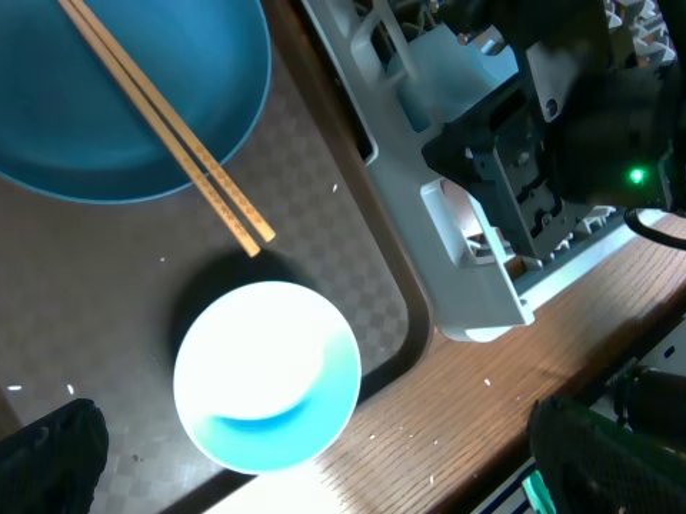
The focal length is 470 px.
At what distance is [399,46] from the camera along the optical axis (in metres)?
0.296

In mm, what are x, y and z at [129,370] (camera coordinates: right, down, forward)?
(-144, 76, 302)

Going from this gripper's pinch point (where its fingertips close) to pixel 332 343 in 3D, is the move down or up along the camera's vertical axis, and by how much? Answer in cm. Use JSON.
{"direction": "down", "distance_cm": 2.7}

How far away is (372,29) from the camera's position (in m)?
0.310

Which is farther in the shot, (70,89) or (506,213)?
(70,89)

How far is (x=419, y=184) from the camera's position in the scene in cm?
33.8

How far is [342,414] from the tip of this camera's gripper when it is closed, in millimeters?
229

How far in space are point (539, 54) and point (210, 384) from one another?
27.3 centimetres

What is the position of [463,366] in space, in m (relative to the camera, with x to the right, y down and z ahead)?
(0.103, 0.094, 0.406)

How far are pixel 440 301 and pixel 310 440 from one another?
0.485 ft

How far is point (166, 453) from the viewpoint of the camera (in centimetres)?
30.9

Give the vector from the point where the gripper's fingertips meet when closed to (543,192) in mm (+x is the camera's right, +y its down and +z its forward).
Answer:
(95, -63, 115)

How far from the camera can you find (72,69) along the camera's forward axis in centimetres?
29.8

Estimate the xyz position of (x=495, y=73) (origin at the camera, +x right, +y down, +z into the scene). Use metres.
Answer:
(0.092, -0.112, 0.288)

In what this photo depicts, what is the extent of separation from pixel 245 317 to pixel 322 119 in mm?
165

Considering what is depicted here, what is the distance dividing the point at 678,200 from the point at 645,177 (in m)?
0.016

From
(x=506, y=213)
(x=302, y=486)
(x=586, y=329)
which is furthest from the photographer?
(x=586, y=329)

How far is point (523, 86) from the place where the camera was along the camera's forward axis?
0.666ft

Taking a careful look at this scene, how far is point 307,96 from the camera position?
360mm

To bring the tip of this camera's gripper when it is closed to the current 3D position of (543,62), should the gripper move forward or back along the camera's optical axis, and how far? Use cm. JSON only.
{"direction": "forward", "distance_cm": 10.3}

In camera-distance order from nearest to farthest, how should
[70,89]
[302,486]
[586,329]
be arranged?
[70,89]
[302,486]
[586,329]

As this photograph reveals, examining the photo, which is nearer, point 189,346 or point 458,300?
point 189,346

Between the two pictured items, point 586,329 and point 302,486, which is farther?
point 586,329

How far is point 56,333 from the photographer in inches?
11.31

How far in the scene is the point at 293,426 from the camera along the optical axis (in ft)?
1.072

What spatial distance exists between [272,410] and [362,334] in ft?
0.294

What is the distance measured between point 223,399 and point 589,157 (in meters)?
0.265
